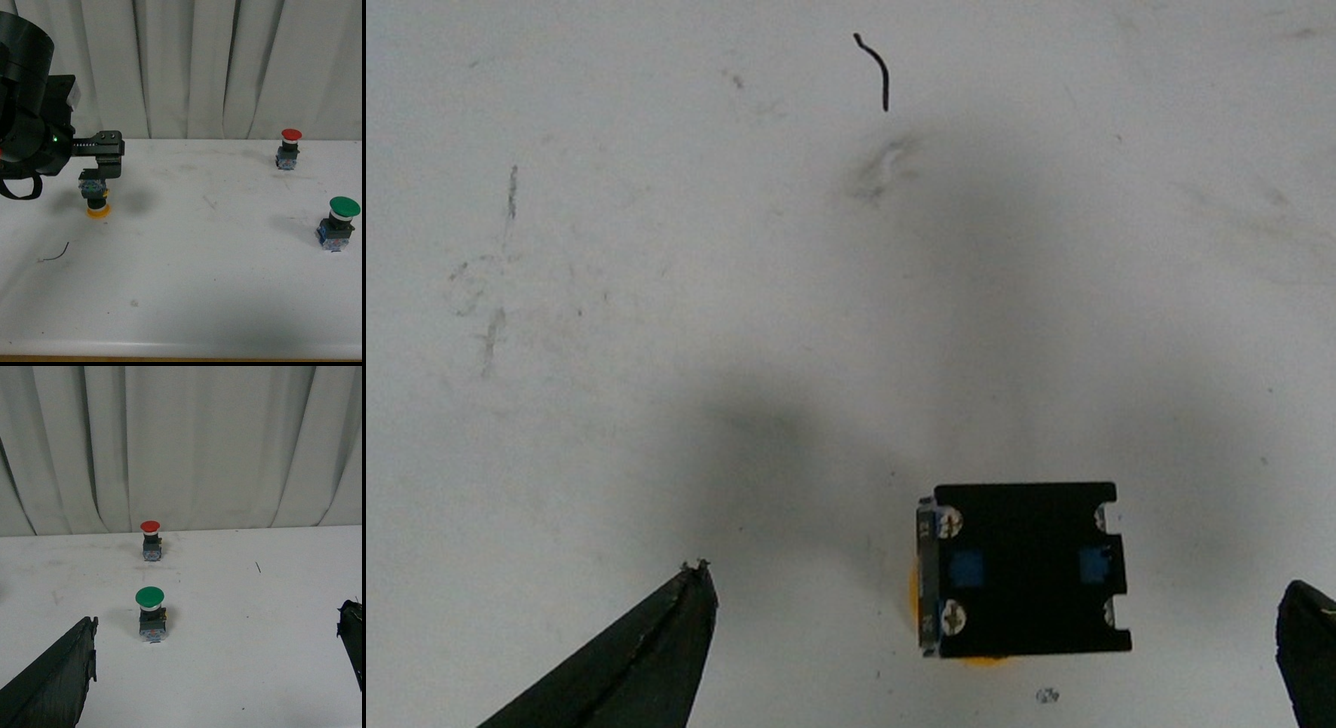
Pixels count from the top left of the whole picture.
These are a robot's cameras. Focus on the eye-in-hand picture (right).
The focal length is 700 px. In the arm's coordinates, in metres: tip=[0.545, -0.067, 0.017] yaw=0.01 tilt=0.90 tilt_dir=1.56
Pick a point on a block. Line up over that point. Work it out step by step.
Block: at (1024, 572)
Going straight down, the gripper lands at: (972, 590)
Gap right in the picture ≈ 0.009 m
Gap up in the picture ≈ 0.004 m
Picture right, in the arm's axes = (cos(yaw), sin(yaw)) = (cos(0.01), sin(0.01)) = (1.000, 0.010)
Picture up, in the arm's axes = (-sin(yaw), cos(yaw)) = (-0.010, 1.000)
Move = gap right * picture right + gap up * picture up = 0.009 * (1.000, 0.010) + 0.004 * (-0.010, 1.000) = (0.009, 0.004) m
New position = tip + move = (0.545, -0.067) + (0.009, 0.004) = (0.554, -0.063) m
Length of the move = sqrt(0.009^2 + 0.004^2) = 0.010 m
Lined up before moving (within 0.02 m)? 0.010 < 0.02, so yes
